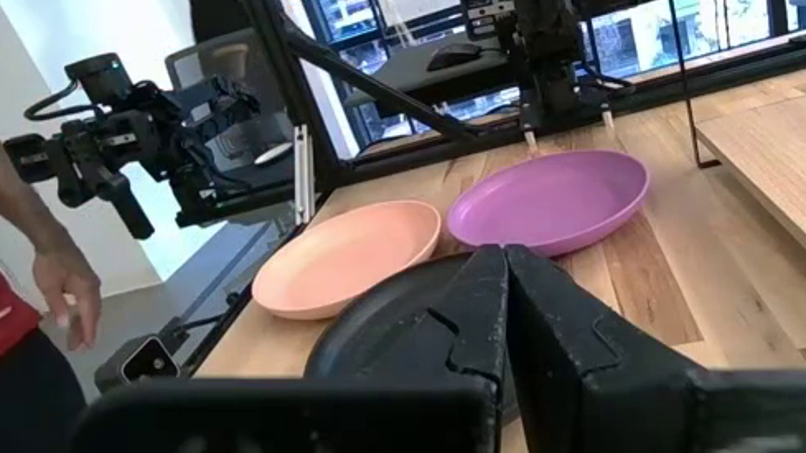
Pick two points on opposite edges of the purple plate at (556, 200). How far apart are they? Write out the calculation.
Actual size ~ 18.8 cm
Edge pixels: (457, 236), (648, 173)
Apparent size = sqrt((648 - 457)**2 + (236 - 173)**2) = 201 px
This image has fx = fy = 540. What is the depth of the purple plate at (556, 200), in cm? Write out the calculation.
Depth = focal length * actual size / apparent size = 540 * 18.8 / 201 = 50.5 cm
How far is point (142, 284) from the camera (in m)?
2.929
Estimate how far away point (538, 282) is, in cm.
8.5
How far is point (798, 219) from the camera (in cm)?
33.2
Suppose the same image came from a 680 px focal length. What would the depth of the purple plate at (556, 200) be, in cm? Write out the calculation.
Depth = focal length * actual size / apparent size = 680 * 18.8 / 201 = 63.6 cm
